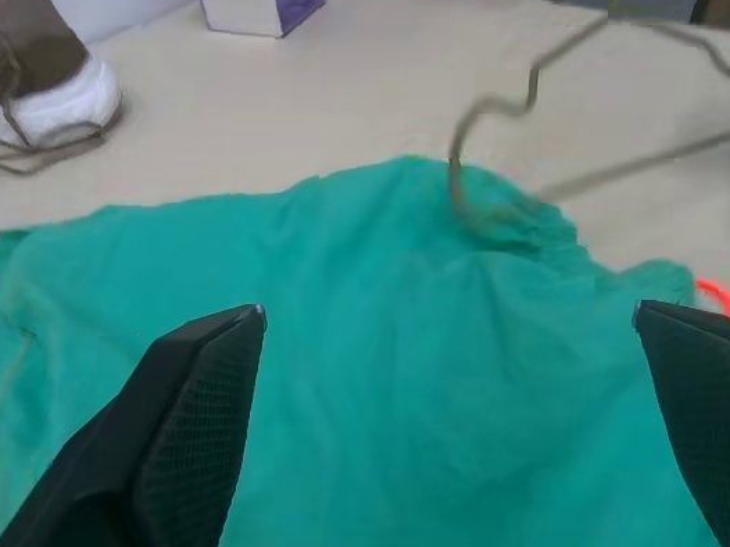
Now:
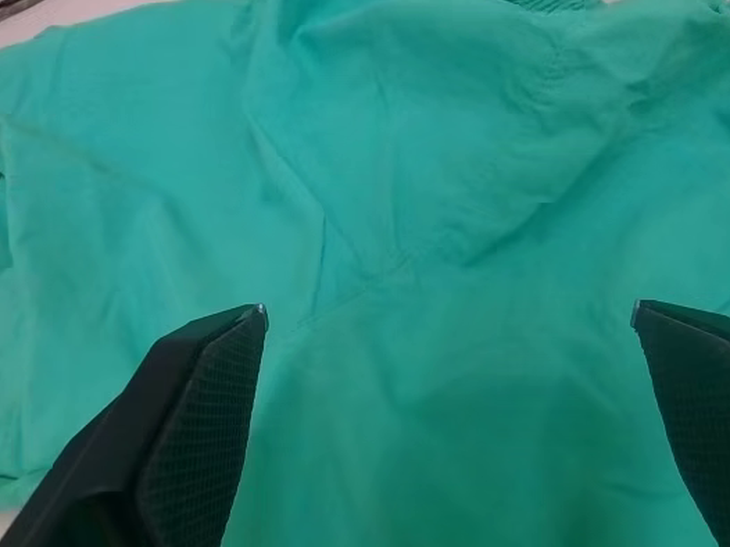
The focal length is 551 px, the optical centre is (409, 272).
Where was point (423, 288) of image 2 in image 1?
[412, 533]
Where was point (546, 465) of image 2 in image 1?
out of view
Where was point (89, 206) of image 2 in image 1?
hidden
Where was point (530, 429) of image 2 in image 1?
out of view
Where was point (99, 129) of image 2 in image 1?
[137, 319]
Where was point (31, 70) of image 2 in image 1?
[83, 248]
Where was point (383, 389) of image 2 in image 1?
out of view
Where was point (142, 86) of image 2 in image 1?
[180, 280]
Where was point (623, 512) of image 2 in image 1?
out of view
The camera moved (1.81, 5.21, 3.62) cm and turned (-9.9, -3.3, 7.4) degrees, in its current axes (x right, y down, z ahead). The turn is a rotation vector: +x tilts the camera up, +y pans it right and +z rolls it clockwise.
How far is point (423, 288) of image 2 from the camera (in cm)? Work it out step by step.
Same point in image 1: (412, 533)
Lens distortion: small
With the camera's turn undone = (412, 533) rotated by (9.9, 3.3, -7.4) degrees = (468, 421)
Shift in y = 421 − 288 = 133 px
Pixels from centre = 421 − 272 = 149 px
Depth = (focal length × move down − pixels from centre × move ahead) / shift = (551 × 5.21 − 149 × 3.62) / 133 = (2870.71 − 539.38) / 133 = 2331.33 / 133 = 17.5 cm
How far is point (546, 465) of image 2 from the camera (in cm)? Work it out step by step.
Same point in image 1: out of view, so can't triangulate
Estimated depth ≈ 14.0 cm
